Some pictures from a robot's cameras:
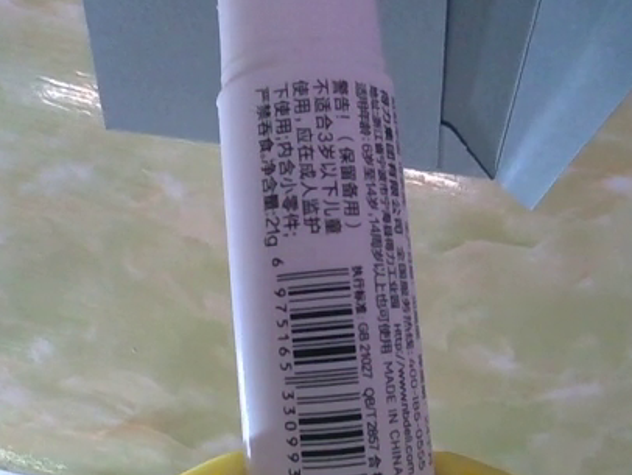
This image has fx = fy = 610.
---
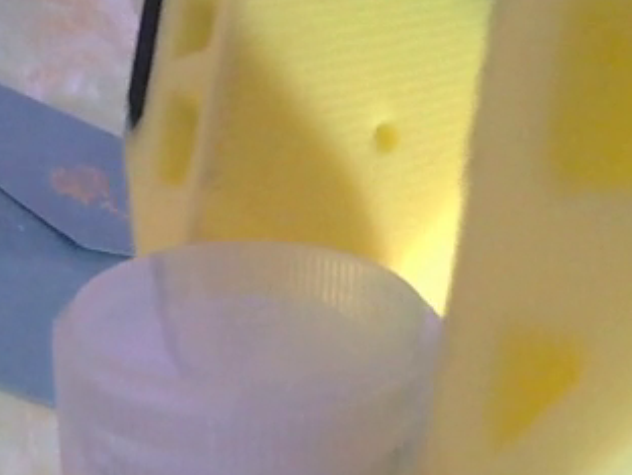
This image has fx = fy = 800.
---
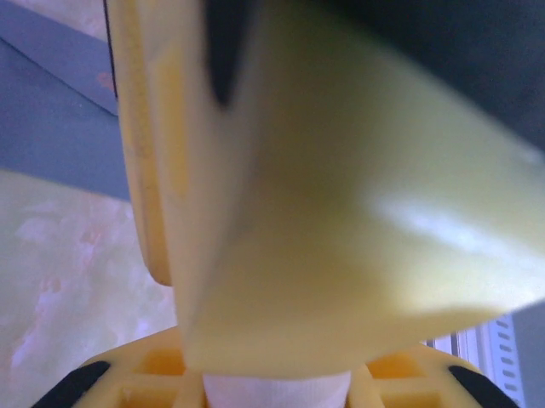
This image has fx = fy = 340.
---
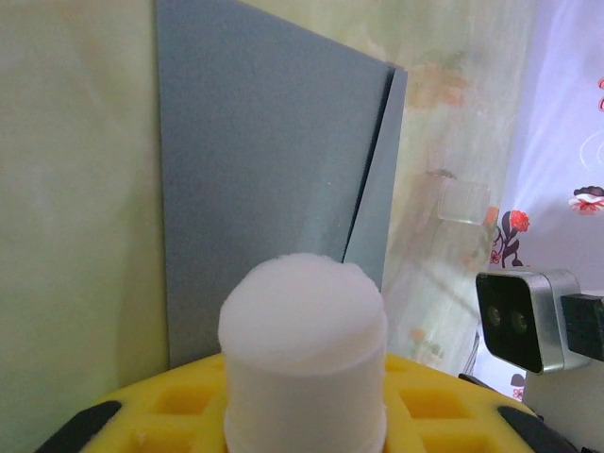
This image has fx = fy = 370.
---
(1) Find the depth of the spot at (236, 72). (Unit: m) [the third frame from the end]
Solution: 0.072 m.
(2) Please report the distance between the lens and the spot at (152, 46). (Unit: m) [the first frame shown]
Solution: 0.160 m.
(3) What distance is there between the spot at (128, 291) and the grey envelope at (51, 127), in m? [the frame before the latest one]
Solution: 0.107 m.
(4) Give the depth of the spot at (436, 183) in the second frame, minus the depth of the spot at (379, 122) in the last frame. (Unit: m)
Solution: -0.051 m.
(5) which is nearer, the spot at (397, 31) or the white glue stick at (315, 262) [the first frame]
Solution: The white glue stick at (315, 262).
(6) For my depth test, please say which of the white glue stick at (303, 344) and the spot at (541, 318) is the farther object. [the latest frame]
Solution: The spot at (541, 318).
